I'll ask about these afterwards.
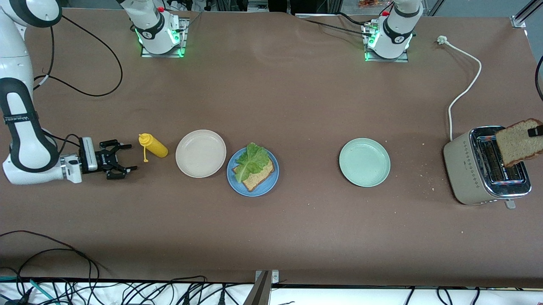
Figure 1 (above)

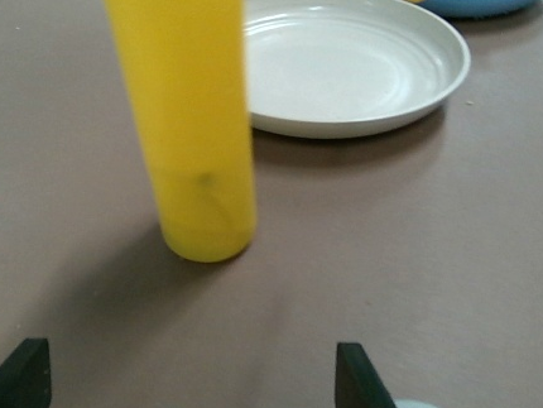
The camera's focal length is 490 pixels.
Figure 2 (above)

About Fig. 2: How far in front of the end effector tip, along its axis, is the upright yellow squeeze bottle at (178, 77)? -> Roughly 1.6 cm
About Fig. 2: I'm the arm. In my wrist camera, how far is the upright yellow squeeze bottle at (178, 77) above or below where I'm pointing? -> Up 9.2 cm
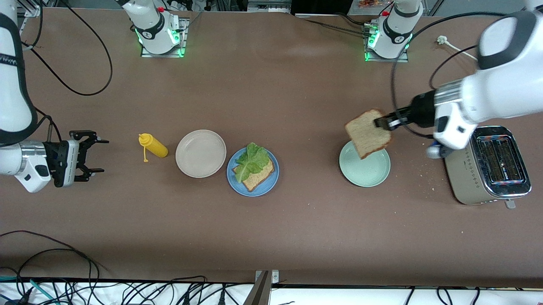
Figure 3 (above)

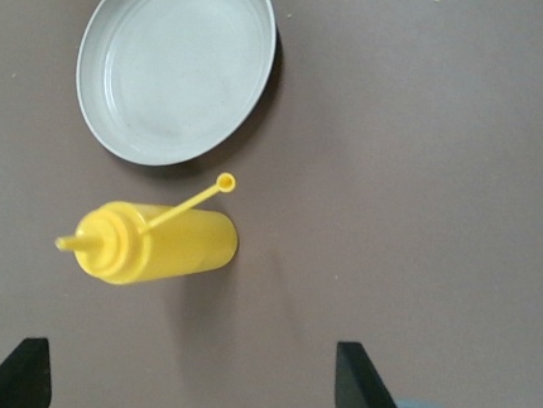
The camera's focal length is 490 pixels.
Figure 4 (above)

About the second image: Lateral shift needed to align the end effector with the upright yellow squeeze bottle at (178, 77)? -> Left 0.6 cm
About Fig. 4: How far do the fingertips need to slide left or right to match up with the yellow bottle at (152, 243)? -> Left 3.4 cm
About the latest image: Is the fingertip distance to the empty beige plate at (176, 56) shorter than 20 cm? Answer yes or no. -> No
